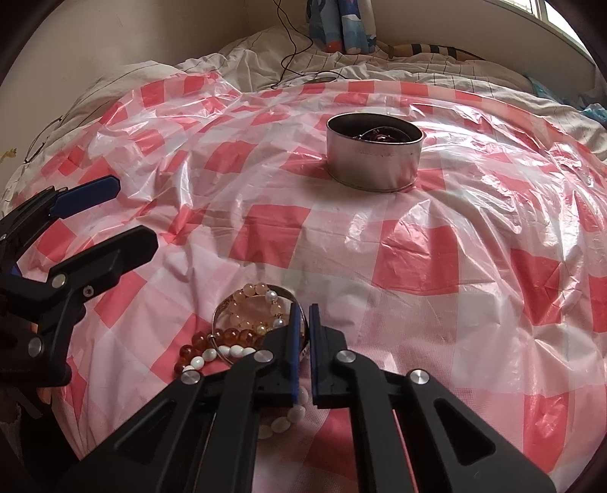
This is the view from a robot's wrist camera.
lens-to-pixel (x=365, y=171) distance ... 19 cm
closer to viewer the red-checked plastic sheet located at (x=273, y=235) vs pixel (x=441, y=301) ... pixel (x=441, y=301)
